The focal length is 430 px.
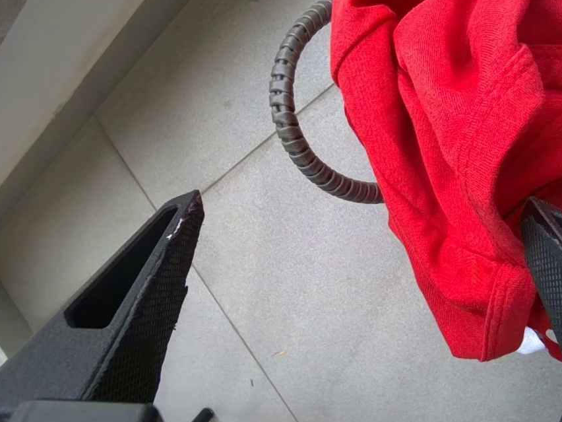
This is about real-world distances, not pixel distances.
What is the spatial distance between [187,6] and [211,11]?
45 millimetres

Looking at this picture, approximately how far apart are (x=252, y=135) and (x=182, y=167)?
15.6 centimetres

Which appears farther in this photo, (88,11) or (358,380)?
(358,380)

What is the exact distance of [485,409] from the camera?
63.5 cm

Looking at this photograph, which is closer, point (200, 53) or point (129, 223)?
point (200, 53)

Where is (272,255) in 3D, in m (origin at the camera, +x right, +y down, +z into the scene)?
(-0.014, 0.078, 0.745)

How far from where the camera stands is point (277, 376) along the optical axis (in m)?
0.809

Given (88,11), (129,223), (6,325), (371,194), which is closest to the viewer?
(371,194)

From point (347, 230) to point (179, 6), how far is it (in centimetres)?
43.2

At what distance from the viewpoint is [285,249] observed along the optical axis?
73.0 centimetres

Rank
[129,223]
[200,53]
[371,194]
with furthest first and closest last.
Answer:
[129,223]
[200,53]
[371,194]

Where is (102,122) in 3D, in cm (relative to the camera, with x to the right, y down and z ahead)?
(-32.7, -16.3, 83.2)

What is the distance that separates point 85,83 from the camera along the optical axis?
0.729 meters

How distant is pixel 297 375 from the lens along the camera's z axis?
0.787m

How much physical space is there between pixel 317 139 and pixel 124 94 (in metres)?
0.370

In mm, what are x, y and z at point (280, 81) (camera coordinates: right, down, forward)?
(0, -64, 215)

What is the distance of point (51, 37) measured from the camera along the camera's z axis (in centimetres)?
58.4

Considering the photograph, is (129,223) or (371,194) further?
(129,223)

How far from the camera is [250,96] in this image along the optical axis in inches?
27.09

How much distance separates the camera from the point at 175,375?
936 mm

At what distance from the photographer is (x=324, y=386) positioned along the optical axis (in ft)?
2.512

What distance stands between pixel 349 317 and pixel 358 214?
180mm

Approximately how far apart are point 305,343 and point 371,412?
0.550 ft
